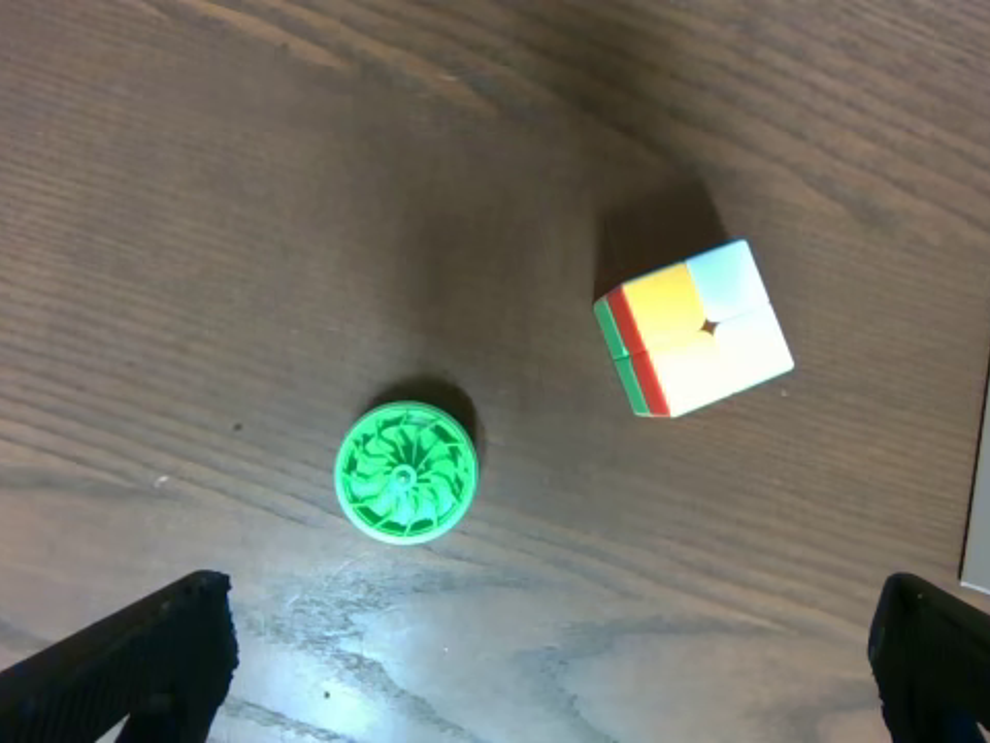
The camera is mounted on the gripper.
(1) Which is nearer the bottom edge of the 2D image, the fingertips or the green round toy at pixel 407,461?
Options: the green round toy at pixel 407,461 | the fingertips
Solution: the fingertips
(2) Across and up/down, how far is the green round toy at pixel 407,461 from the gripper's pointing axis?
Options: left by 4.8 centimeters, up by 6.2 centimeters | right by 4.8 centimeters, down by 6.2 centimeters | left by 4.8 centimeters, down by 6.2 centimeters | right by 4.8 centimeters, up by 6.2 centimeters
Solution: left by 4.8 centimeters, down by 6.2 centimeters
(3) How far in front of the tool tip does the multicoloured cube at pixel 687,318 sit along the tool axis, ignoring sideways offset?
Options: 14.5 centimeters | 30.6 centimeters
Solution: 14.5 centimeters
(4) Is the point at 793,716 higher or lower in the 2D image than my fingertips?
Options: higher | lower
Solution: lower
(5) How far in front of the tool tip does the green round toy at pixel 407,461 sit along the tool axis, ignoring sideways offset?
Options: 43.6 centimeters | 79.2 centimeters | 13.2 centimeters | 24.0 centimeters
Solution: 13.2 centimeters
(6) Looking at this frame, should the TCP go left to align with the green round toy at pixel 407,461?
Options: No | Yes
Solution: Yes
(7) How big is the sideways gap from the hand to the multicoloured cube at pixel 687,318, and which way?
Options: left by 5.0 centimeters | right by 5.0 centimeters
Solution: right by 5.0 centimeters
